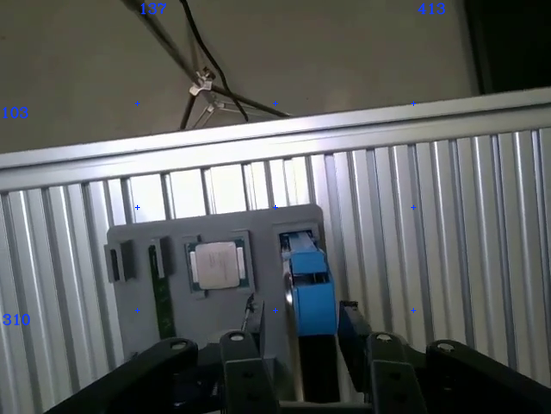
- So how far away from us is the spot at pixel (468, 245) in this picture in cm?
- Estimated at 32.5 centimeters.
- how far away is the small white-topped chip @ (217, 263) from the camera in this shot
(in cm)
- I'd estimate 30.5 centimeters.
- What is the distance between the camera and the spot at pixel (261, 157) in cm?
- It's roughly 32.2 centimeters from the lens.
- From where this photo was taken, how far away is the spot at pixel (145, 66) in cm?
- Roughly 109.6 centimeters.
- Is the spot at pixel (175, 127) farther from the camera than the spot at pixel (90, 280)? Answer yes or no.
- yes
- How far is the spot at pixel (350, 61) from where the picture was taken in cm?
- Somewhere near 108.3 centimeters.
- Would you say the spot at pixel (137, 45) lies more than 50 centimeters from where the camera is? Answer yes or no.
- yes
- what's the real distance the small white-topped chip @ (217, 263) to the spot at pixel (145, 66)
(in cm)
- Roughly 101.6 centimeters.
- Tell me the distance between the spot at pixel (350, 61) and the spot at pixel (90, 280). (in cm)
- Straight line: 102.1 centimeters.
